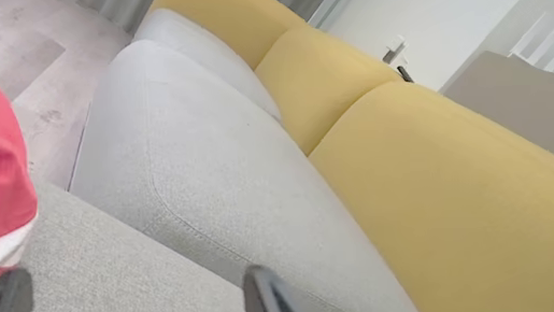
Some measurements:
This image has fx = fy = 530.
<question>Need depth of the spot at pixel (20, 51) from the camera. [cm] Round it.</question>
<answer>Around 183 centimetres.</answer>
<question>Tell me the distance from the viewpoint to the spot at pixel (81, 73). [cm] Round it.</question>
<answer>211 centimetres.</answer>
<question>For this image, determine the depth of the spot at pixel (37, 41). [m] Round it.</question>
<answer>It's 2.09 metres away.</answer>
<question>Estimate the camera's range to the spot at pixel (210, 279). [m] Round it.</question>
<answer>Somewhere near 0.44 metres.</answer>
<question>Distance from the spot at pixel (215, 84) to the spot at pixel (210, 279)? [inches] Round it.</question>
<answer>About 40 inches.</answer>
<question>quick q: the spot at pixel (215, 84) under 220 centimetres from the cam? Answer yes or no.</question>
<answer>yes</answer>
